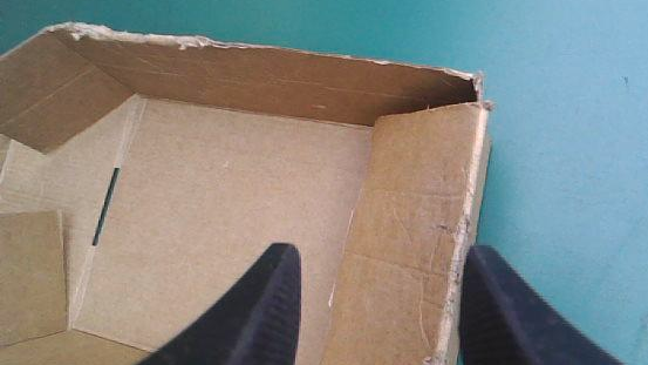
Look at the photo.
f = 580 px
| fingertip-to-box seen at <223, 149> distance | 0.30 m |
